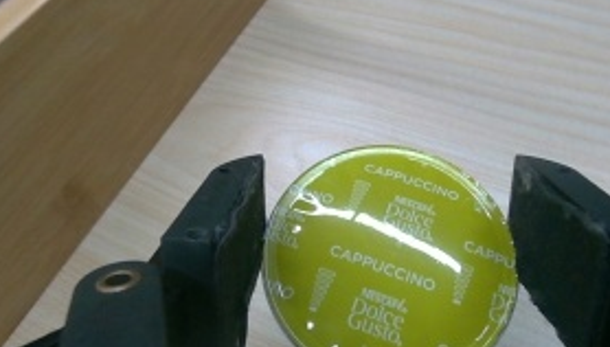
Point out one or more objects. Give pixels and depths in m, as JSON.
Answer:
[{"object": "green cappuccino capsule", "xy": [387, 264], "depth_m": 0.084}]

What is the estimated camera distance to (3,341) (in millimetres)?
166

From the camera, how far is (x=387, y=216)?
8.7 cm

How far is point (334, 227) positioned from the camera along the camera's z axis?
0.286 feet

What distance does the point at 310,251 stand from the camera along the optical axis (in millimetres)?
87

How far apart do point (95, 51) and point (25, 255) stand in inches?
2.77

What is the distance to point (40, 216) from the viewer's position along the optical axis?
0.163m

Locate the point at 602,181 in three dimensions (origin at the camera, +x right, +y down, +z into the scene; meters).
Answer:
(0.107, 0.003, 0.162)

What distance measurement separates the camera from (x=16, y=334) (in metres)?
0.167

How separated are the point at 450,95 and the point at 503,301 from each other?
0.127 metres

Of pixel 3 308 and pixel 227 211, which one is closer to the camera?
pixel 227 211

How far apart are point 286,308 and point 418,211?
0.096 ft

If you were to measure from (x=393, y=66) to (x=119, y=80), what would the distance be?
11.1 centimetres

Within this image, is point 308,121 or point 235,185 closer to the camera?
point 235,185

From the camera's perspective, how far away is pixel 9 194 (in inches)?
5.96

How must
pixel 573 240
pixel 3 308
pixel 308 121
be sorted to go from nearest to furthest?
pixel 573 240 < pixel 3 308 < pixel 308 121

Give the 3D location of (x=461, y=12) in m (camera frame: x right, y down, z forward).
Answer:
(0.075, -0.077, 0.219)

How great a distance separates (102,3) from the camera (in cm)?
15.8
